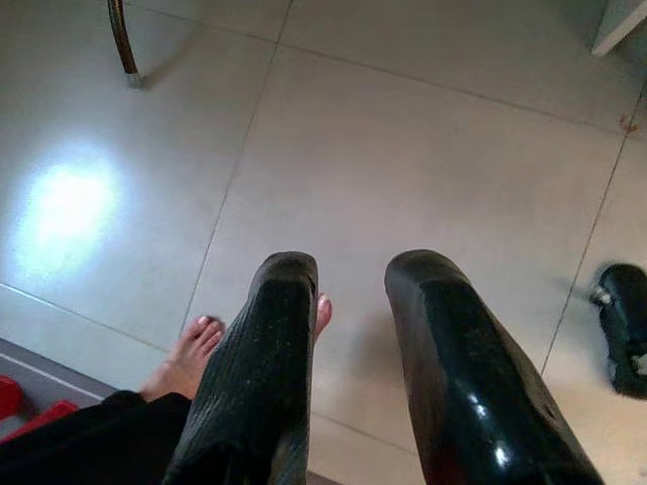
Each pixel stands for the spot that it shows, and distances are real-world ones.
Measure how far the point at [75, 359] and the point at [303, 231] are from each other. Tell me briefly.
The distance is about 48.3 centimeters.

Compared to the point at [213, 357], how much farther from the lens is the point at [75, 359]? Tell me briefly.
67.2 centimeters more distance.

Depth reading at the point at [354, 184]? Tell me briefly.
Around 65.6 centimeters.

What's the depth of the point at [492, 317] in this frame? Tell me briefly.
Estimated at 6.9 centimeters.

